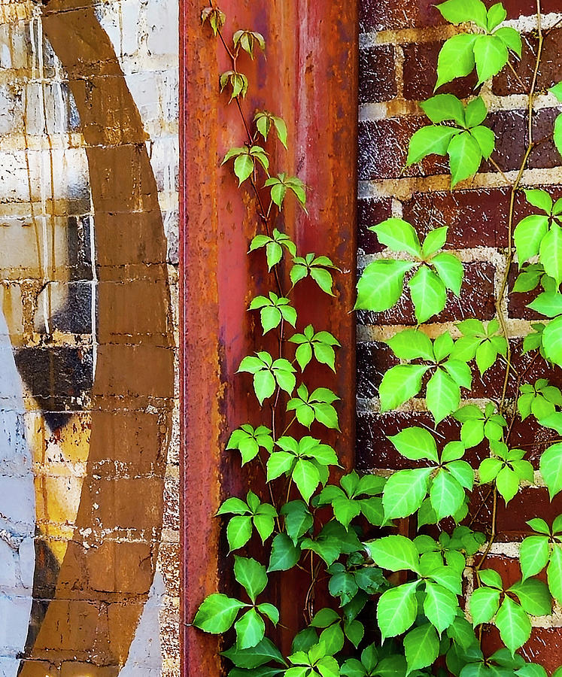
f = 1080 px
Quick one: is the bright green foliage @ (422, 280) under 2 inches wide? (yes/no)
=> No
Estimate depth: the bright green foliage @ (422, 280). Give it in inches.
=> 47.7 inches
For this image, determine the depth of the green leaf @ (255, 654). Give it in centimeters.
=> 128.6 centimeters
